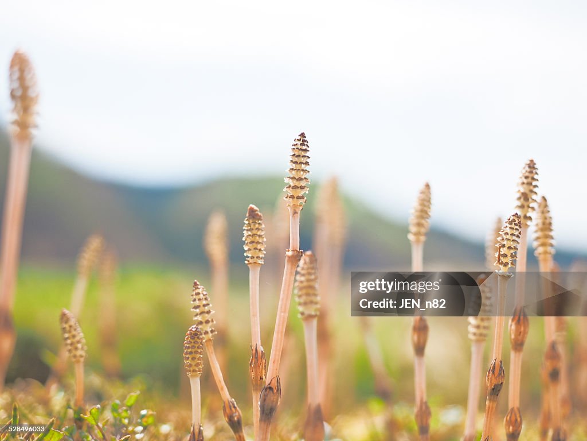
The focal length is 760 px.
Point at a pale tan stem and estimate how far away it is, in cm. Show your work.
Position in the image: (282, 312)
Edges: (268, 383), (294, 250)
Apparent span = √((294 − 268)² + (383 − 250)²) = 136 px
Actual span ≈ 5.2 cm
Depth = focal length × actual span / apparent span = 760 × 5.2 / 136 = 29.1 cm
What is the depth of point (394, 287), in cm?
34.2
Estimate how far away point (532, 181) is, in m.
0.298
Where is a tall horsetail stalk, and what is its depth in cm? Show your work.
Position in the image: (328, 275)
Edges: (325, 413), (331, 178)
Apparent span = √((331 − 325)² + (413 − 178)²) = 235 px
Actual span ≈ 14.2 cm
Depth = focal length × actual span / apparent span = 760 × 14.2 / 235 = 45.9 cm
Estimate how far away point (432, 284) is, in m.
0.334
